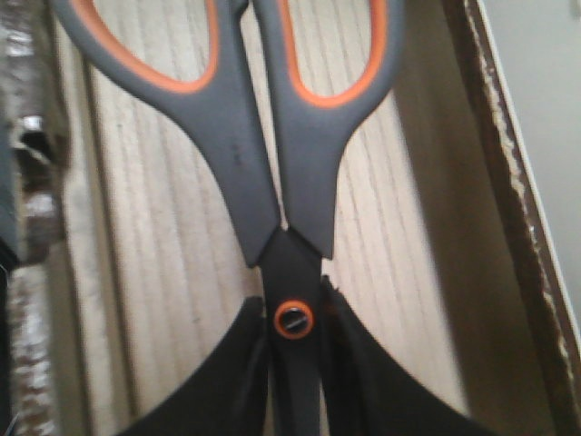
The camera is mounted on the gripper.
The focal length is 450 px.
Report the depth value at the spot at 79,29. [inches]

3.5 in.

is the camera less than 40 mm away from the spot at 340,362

Nope.

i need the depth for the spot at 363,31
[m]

0.224 m.

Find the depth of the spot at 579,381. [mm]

145 mm.

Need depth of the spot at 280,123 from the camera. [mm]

102 mm.

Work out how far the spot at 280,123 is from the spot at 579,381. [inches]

5.1 in.

